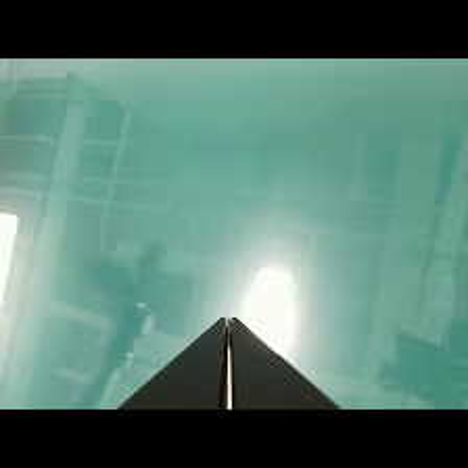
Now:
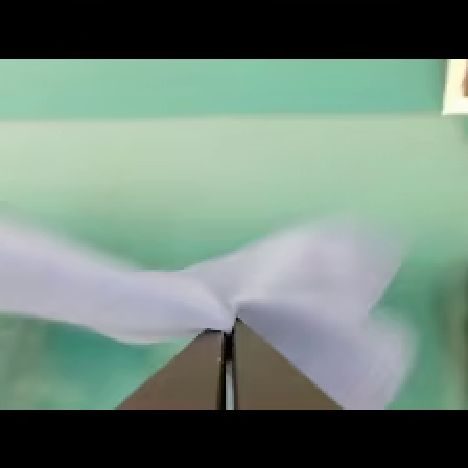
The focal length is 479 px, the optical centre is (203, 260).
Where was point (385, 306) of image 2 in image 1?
out of view
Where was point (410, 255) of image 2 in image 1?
out of view
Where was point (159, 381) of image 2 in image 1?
on the gripper
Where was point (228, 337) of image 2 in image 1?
on the gripper
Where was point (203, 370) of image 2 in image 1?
on the gripper
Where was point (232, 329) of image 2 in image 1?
on the gripper
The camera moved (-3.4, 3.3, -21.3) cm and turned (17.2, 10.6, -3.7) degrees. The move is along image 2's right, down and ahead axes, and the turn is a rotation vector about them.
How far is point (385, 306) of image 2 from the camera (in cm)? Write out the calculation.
In image 1: out of view, so can't triangulate
Depth by eye ≈ 58.8 cm
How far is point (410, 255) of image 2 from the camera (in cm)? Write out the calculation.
In image 1: out of view, so can't triangulate
Depth by eye ≈ 60.8 cm
